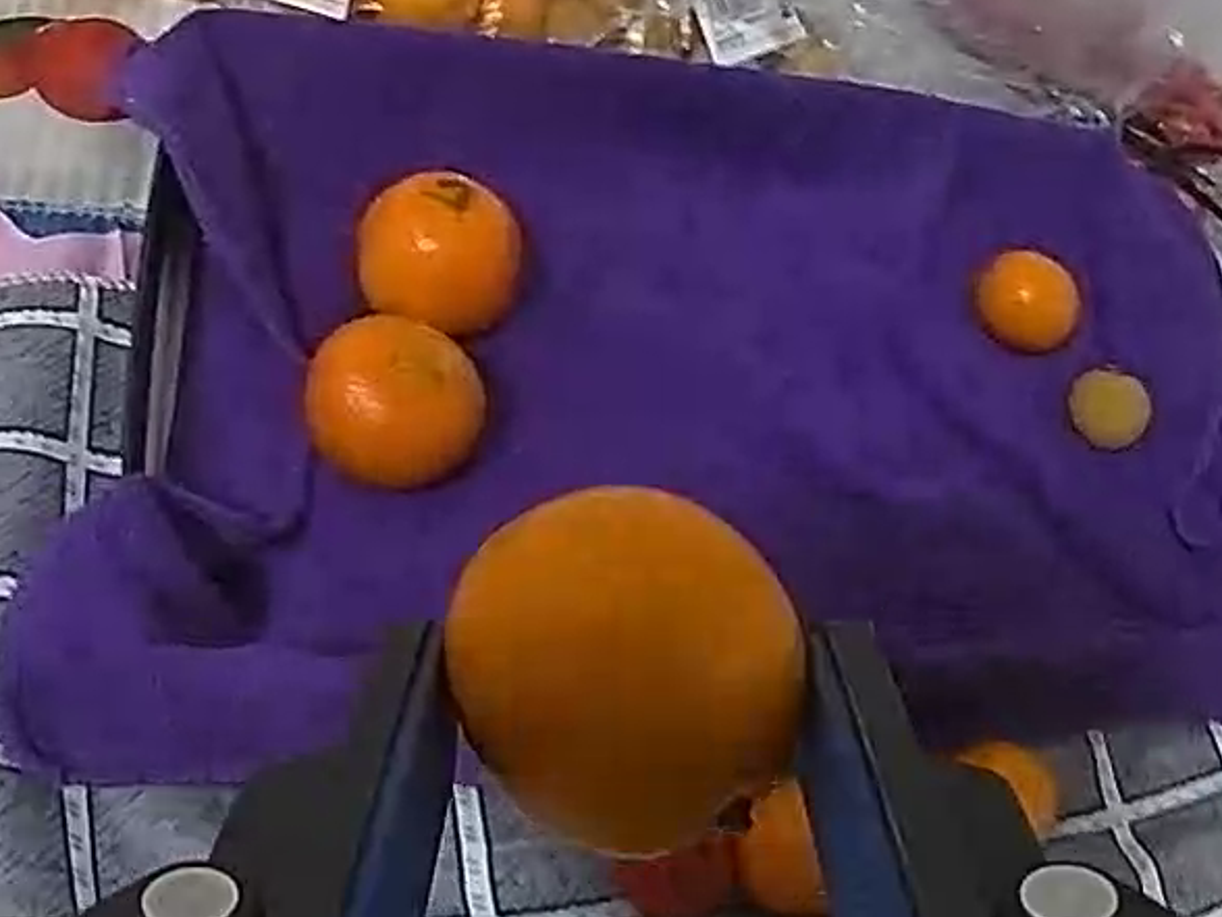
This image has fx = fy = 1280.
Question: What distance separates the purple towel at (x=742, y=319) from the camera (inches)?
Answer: 15 in

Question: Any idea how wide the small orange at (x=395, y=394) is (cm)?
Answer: 4 cm

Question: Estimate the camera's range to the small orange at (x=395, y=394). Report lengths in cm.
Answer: 29 cm

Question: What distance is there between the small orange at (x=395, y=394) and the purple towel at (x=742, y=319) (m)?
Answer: 0.12 m

